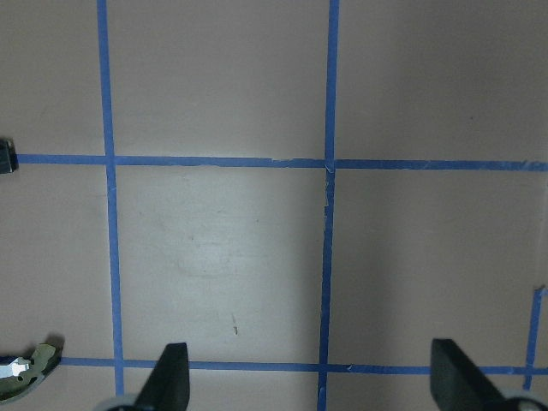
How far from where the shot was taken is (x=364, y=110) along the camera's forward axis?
0.42 m

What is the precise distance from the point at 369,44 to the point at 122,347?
0.44 metres

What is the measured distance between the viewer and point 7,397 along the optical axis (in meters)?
0.44

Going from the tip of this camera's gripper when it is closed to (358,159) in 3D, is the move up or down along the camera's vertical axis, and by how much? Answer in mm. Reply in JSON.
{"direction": "up", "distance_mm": 109}

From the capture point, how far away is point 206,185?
1.433 ft

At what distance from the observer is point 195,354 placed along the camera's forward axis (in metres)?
0.47

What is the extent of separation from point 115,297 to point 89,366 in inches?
3.72

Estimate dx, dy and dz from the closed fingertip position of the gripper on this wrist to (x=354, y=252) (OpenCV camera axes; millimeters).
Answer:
(75, -7, 285)

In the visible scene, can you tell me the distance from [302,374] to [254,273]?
0.14 metres

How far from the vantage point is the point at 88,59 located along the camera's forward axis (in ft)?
1.37

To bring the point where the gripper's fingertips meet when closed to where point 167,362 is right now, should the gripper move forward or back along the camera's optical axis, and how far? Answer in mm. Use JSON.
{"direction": "back", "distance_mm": 31}

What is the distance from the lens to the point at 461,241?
44.2 centimetres

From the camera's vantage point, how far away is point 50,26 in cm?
41.4

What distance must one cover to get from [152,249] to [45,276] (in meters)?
0.13

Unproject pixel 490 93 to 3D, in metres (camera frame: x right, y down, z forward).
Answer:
(0.225, -0.119, 0.417)

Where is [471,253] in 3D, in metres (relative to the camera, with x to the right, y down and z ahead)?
(0.218, 0.051, 0.443)

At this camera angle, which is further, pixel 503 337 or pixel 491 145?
pixel 503 337

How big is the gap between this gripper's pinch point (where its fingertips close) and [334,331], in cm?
31.7

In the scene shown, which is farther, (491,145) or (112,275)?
(112,275)

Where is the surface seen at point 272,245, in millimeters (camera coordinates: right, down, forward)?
(-4, 43, 446)

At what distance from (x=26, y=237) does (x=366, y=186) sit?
385 millimetres

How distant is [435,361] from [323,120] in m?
0.32

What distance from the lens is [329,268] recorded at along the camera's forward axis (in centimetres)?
44.9

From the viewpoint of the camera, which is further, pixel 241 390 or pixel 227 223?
pixel 241 390

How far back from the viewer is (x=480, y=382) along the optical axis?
114 mm
